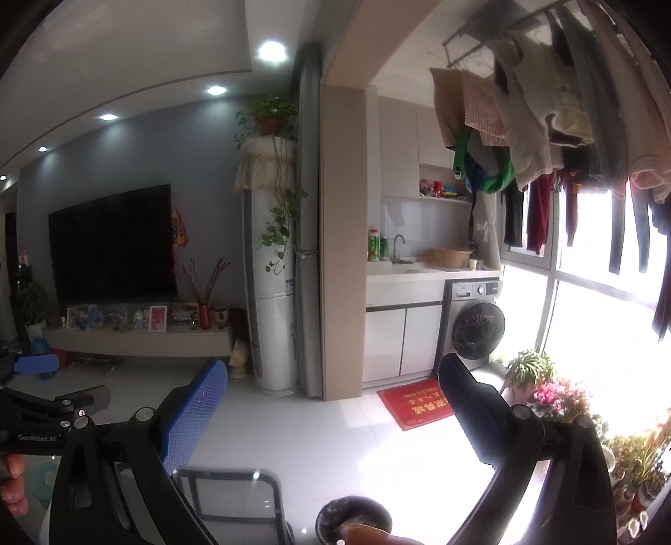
**Question:** i need the depth for the spot at (254, 183)
**Answer:** Its depth is about 1.52m.

**Question:** Can you measure the spot at (278, 85) to the spot at (512, 262)?
**Answer:** My estimate is 2.50m.

**Question:** Is the spot at (512, 262) nearer the camera than the spot at (508, 150), or is it the reverse?
**Answer:** The spot at (508, 150) is closer.

